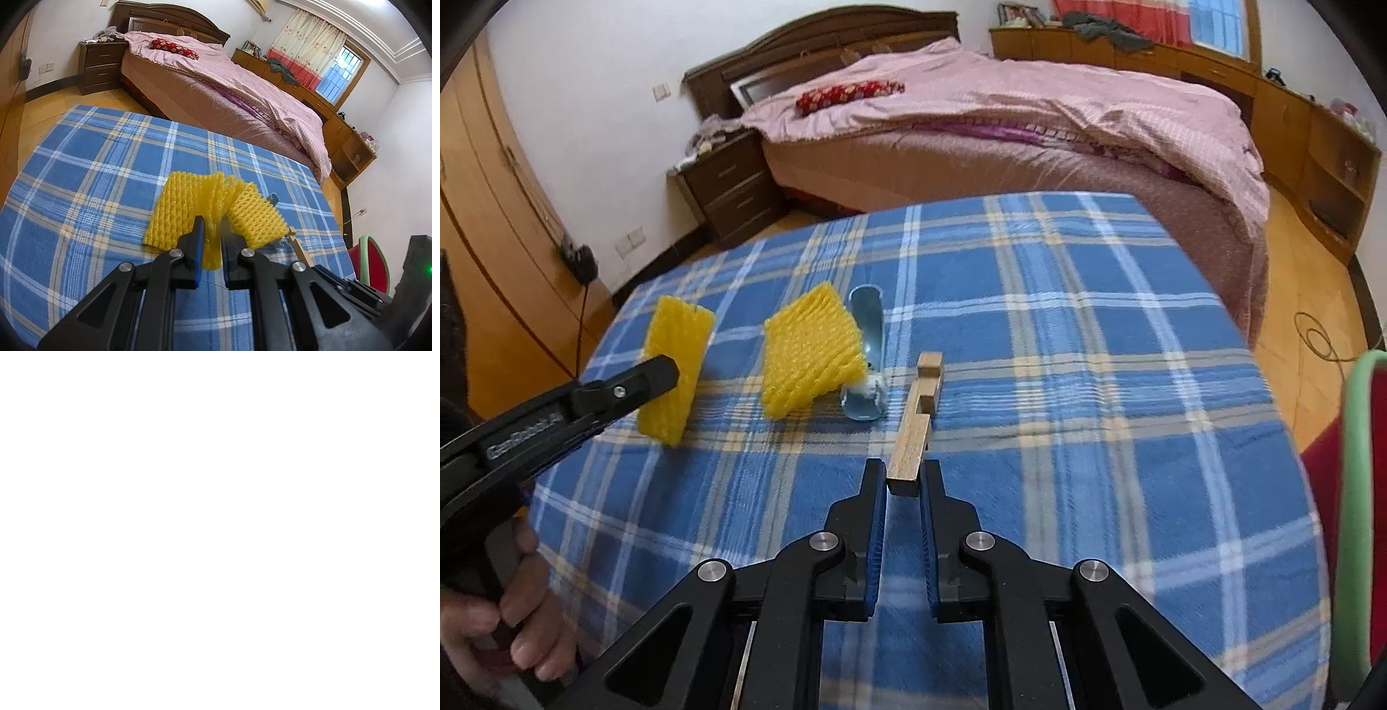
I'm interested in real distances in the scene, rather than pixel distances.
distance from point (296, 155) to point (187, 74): 80.3 cm
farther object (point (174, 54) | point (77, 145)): point (174, 54)
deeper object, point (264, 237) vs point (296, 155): point (296, 155)
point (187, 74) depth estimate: 88.7 cm
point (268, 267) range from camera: 6.7 cm
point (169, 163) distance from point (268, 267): 17.5 cm
